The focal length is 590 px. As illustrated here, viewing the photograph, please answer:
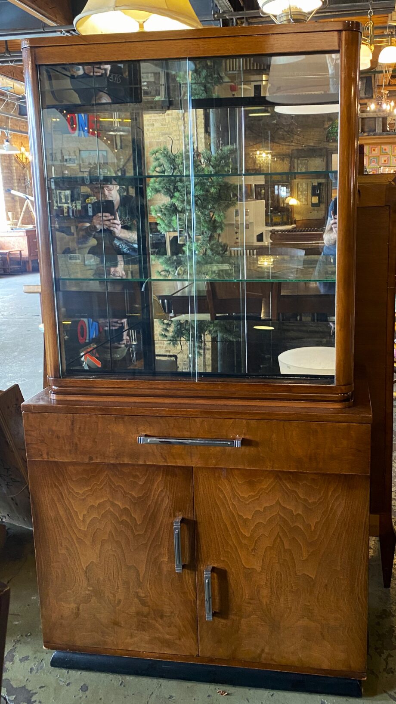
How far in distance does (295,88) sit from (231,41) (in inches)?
8.0

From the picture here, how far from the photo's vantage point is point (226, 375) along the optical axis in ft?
5.69

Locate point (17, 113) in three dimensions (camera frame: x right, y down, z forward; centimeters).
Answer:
(-399, -527, 1315)

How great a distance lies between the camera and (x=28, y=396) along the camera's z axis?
4695 mm

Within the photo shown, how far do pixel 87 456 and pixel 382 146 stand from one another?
1117 centimetres

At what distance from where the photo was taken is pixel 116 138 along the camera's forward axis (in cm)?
175

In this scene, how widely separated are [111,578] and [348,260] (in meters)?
1.18

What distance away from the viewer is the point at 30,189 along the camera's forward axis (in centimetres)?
1499

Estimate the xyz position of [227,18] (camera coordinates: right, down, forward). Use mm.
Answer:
(228, -2584, 4605)

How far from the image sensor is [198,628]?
1.79 meters

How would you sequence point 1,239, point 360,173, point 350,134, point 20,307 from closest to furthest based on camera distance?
point 350,134
point 360,173
point 20,307
point 1,239

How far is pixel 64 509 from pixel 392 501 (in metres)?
1.83

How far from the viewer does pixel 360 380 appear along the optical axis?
1.88 metres

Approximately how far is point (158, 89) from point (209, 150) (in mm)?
222

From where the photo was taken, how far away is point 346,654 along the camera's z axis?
5.62 feet

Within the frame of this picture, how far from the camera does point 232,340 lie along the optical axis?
5.94ft

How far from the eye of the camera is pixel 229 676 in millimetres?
1830

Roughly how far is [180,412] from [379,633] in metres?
1.09

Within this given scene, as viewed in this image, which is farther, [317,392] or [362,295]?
[362,295]

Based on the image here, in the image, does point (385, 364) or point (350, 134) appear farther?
point (385, 364)

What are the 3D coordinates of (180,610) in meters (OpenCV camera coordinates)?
(-0.05, 0.78, 1.80)

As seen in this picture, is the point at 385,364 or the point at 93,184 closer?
the point at 93,184

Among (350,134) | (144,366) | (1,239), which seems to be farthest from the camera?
(1,239)
